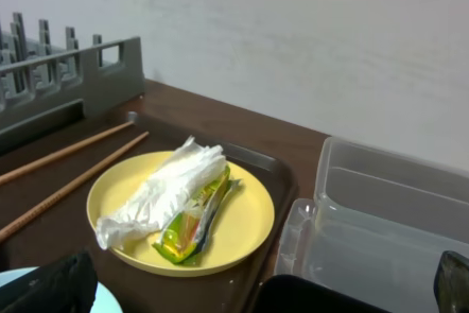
<question>Is the yellow plate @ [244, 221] at a distance of less than 500 millimetres from the tips of the gripper fingers? (yes/no)</question>
<answer>Yes</answer>
